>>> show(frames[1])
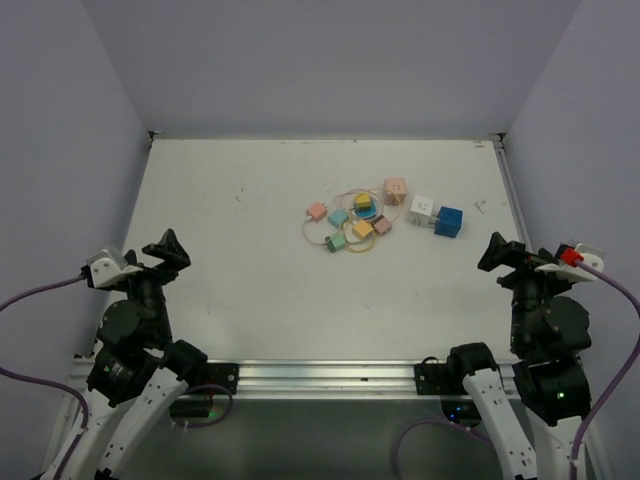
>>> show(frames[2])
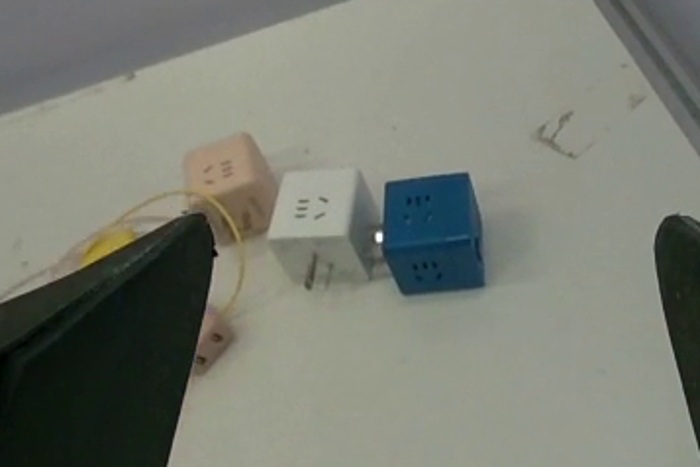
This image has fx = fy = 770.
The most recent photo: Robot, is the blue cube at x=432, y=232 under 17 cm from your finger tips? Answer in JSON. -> {"answer": false}
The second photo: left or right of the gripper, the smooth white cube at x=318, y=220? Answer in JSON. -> {"answer": "left"}
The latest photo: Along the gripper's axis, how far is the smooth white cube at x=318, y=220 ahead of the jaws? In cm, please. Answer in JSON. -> {"answer_cm": 21.1}
